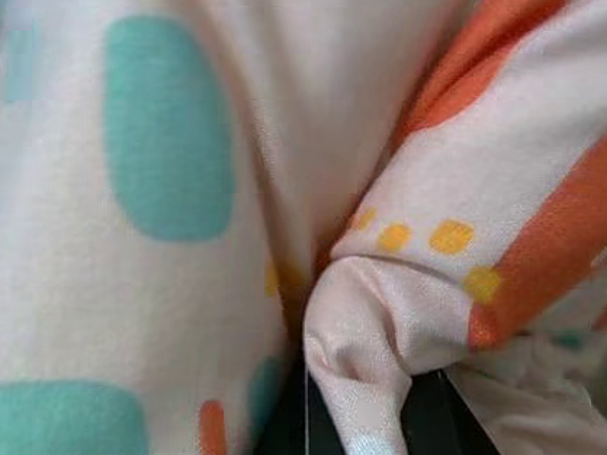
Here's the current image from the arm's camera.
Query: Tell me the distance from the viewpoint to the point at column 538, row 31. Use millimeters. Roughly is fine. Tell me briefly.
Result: Close to 72 mm.
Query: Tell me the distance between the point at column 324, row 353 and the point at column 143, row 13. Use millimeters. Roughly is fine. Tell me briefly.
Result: Around 48 mm, point to point.
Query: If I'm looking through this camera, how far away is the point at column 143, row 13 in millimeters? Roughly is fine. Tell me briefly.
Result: It's 72 mm away.
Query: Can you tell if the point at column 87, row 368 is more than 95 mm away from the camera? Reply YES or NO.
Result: NO
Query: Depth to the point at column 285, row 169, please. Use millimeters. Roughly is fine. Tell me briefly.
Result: 83 mm.
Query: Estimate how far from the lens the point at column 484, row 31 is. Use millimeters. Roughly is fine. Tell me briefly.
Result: 77 mm from the camera.
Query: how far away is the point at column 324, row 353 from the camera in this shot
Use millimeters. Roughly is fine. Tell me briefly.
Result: The camera is 75 mm from the point at column 324, row 353.
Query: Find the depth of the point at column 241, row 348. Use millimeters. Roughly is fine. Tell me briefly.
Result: 75 mm or so.
